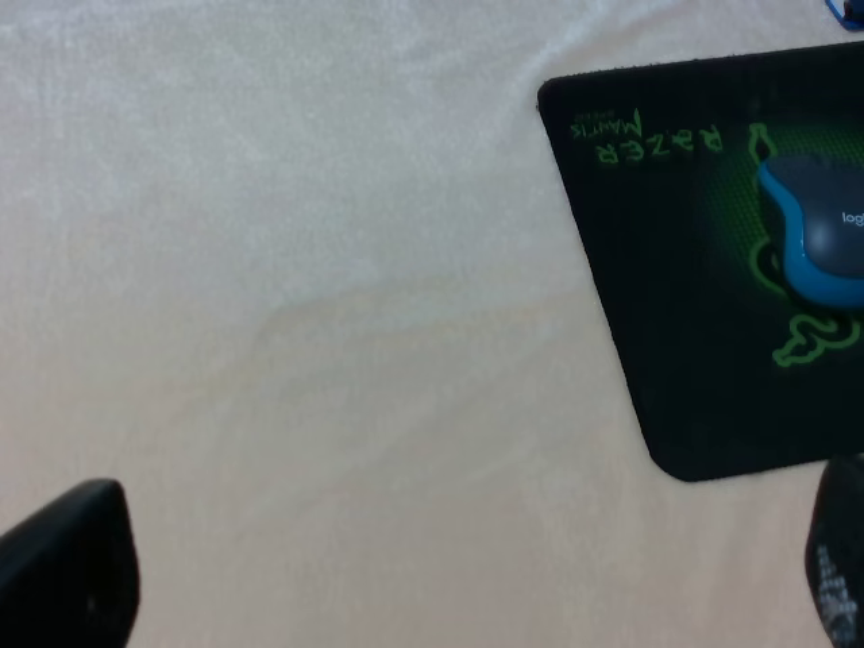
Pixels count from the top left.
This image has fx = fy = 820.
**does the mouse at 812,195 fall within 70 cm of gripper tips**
Yep.

